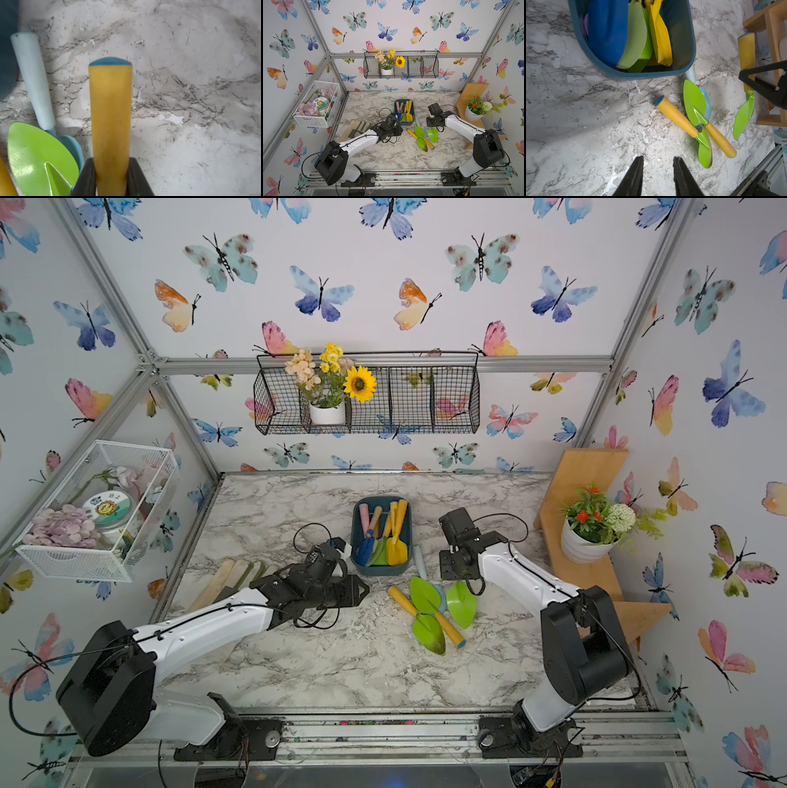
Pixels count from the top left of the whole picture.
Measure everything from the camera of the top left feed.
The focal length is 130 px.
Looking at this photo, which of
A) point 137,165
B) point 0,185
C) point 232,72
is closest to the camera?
point 137,165

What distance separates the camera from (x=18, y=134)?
13.6cm

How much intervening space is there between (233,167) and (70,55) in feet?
0.83

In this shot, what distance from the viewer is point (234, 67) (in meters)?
0.20

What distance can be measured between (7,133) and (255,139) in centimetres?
32.7

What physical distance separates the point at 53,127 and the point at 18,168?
0.209 feet

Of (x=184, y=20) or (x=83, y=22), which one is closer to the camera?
(x=83, y=22)

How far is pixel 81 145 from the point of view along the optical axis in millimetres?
173

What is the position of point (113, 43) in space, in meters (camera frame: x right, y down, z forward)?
(-0.023, -0.065, 0.168)

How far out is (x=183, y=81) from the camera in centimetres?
18.7

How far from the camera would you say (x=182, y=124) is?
19.1 cm

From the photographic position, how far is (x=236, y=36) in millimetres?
195

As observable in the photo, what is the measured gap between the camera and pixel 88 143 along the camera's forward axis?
0.17m

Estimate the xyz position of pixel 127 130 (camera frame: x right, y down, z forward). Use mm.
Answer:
(-2, 15, 71)

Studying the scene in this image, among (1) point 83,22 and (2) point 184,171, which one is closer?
(1) point 83,22

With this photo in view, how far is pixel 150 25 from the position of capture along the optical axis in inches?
6.88

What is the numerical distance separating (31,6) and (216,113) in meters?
0.27

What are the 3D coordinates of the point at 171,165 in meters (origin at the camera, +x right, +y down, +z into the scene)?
(0.051, 0.082, 0.193)

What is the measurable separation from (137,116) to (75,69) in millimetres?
98

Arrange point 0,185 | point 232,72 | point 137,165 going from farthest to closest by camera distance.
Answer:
point 232,72, point 0,185, point 137,165

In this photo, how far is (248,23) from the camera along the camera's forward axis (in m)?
0.20

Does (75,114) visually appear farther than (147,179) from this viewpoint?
No

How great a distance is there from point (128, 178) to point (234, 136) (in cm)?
18.1
